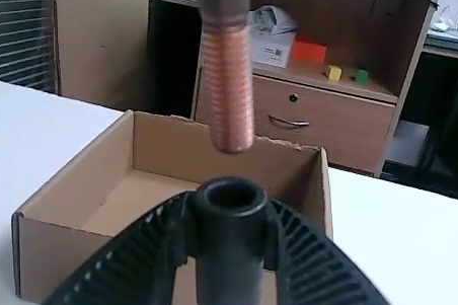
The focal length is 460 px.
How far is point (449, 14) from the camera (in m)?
1.56
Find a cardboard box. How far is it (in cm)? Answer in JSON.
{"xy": [65, 213], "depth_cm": 25.2}
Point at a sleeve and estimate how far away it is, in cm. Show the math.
Position in the image: (228, 252)
Endpoints: (197, 249), (265, 249)
Apparent size = 265 - 197 = 68 px
True size ~ 1.8 cm
Depth = focal length * true size / apparent size = 460 * 1.8 / 68 = 12.2 cm
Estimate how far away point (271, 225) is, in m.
0.12
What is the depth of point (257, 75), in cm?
103.5
